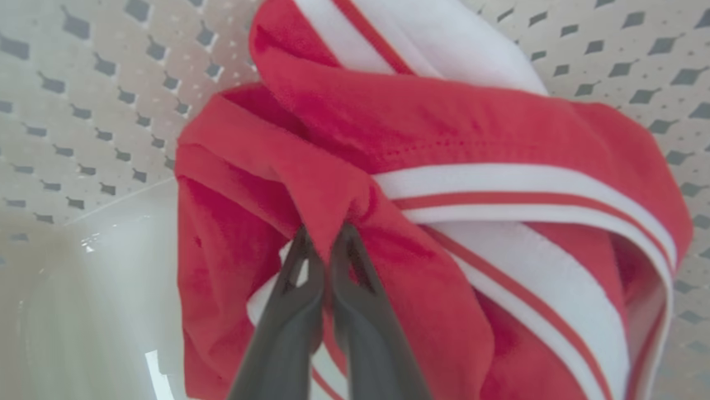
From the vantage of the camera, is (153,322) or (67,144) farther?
(153,322)

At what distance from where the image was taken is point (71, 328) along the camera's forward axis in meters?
0.164

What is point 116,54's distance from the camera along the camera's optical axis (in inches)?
4.57

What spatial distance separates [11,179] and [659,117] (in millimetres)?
239

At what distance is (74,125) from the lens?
135mm

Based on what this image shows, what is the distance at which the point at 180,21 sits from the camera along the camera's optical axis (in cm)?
11.6

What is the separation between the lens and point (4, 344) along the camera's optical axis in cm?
14.1

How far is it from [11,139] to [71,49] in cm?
4.5

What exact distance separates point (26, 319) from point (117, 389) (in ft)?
0.160

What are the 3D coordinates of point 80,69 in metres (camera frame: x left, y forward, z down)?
(0.082, 0.114, -0.039)

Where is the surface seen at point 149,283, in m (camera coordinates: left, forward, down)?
(0.094, 0.177, 0.038)

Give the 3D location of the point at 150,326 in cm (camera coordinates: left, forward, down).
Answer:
(9.3, 17.5, 5.7)

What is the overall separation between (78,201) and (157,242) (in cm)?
3.8

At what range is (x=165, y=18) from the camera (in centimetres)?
11.2

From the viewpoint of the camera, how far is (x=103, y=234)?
0.573ft

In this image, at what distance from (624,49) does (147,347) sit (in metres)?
0.227

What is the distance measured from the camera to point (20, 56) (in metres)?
0.098

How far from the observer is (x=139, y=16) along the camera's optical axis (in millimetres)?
107
